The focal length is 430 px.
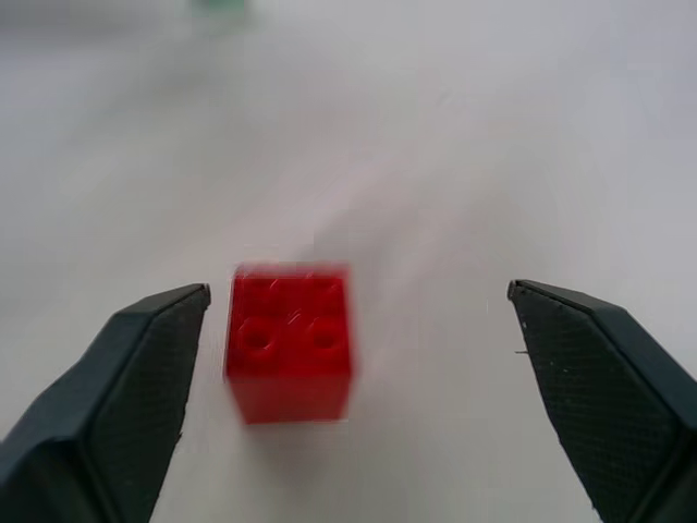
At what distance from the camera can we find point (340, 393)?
0.11 meters

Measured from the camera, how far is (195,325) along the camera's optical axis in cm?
9.3

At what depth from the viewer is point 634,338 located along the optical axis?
0.225 ft

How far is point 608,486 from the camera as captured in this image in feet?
0.22

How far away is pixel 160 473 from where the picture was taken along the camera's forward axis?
2.79 inches

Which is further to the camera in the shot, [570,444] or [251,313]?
[251,313]

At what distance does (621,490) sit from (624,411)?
0.042 feet

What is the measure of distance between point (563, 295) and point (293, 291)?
0.207ft

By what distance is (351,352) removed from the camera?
0.10 m

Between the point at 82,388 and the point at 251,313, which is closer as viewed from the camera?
the point at 82,388

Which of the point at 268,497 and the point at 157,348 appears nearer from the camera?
the point at 157,348

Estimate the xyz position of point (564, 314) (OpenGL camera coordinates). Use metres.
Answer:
(0.042, -0.010, -0.080)

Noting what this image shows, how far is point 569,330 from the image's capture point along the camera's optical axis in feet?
0.26

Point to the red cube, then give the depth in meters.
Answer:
(290, 341), 0.105 meters

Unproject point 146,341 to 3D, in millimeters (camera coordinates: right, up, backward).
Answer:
(-31, -13, -69)

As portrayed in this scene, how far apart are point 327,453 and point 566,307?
0.08 meters

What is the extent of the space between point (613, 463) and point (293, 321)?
0.231 feet

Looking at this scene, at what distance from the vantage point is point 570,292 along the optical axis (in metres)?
0.09
